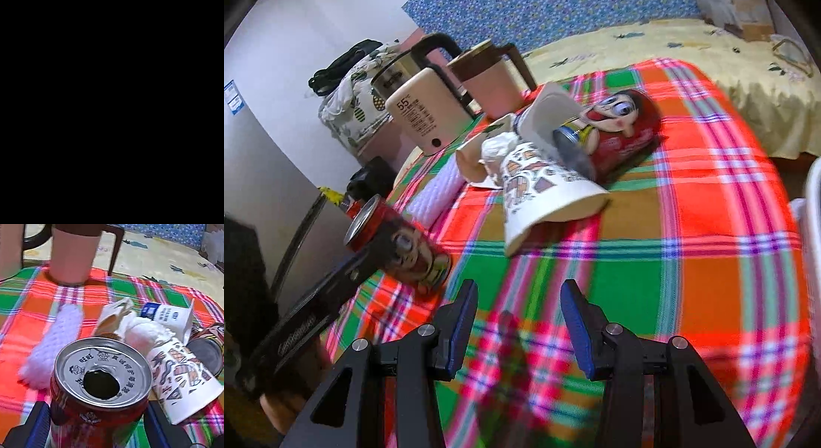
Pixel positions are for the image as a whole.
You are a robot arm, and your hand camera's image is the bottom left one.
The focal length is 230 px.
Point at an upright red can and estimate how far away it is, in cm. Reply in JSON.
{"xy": [97, 406], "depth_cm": 9.1}
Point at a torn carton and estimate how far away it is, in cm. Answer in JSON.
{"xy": [169, 313], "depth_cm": 26.0}
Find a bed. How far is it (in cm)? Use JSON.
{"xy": [174, 253], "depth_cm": 122.4}
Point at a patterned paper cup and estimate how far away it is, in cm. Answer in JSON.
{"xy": [186, 382], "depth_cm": 20.3}
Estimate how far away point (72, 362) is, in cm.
10.8
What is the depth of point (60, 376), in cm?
9.9
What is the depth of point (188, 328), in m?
0.251
